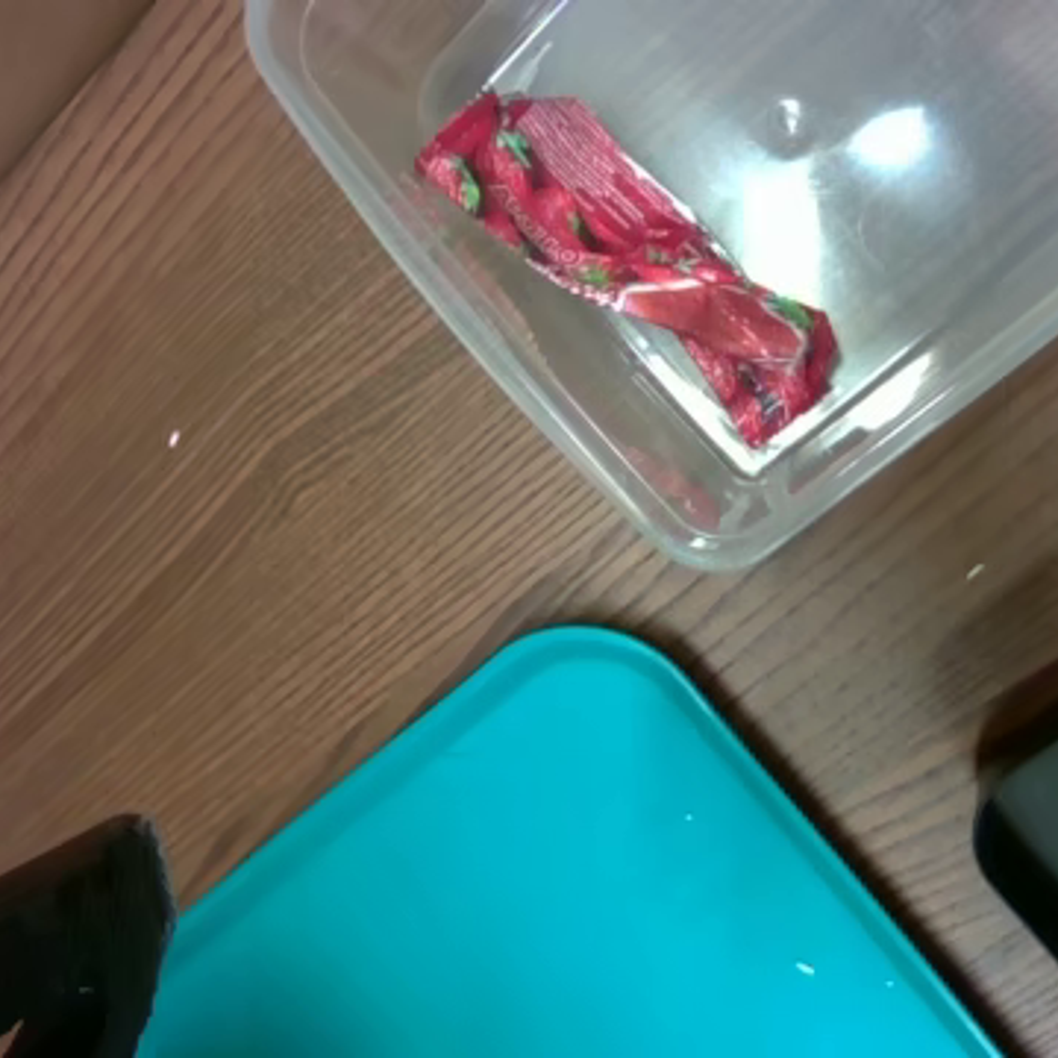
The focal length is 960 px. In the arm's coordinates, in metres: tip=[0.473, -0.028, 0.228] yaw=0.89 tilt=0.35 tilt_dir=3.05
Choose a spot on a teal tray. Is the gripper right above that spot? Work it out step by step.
Teal tray: at (556, 891)
Going straight down, the gripper lands at: (759, 535)
Gap right in the picture ~ -0.072 m
Gap up in the picture ~ -0.137 m
Picture right, in the arm's axes = (cos(yaw), sin(yaw)) = (cos(0.89), sin(0.89)) = (0.629, 0.777)
Picture up, in the arm's axes = (-sin(yaw), cos(yaw)) = (-0.777, 0.629)
Move = gap right * picture right + gap up * picture up = -0.072 * (0.629, 0.777) + (-0.137) * (-0.777, 0.629) = (0.061, -0.142) m
New position = tip + move = (0.473, -0.028) + (0.061, -0.142) = (0.534, -0.170) m
Distance to move = sqrt(0.061**2 + (-0.142)**2) = 0.155 m
Lined up (within 0.02 m)? 0.155 >= 0.02, so no
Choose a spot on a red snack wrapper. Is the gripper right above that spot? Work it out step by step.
Red snack wrapper: at (524, 160)
Going straight down, the gripper lands at: (759, 535)
Gap right in the picture ~ -0.066 m
Gap up in the picture ~ 0.114 m
Picture right, in the arm's axes = (cos(yaw), sin(yaw)) = (cos(0.89), sin(0.89)) = (0.629, 0.777)
Picture up, in the arm's axes = (-sin(yaw), cos(yaw)) = (-0.777, 0.629)
Move = gap right * picture right + gap up * picture up = -0.066 * (0.629, 0.777) + 0.114 * (-0.777, 0.629) = (-0.130, 0.020) m
New position = tip + move = (0.473, -0.028) + (-0.130, 0.020) = (0.343, -0.008) m
Distance to move = sqrt((-0.130)**2 + 0.020**2) = 0.132 m
Lined up (within 0.02 m)? 0.132 >= 0.02, so no
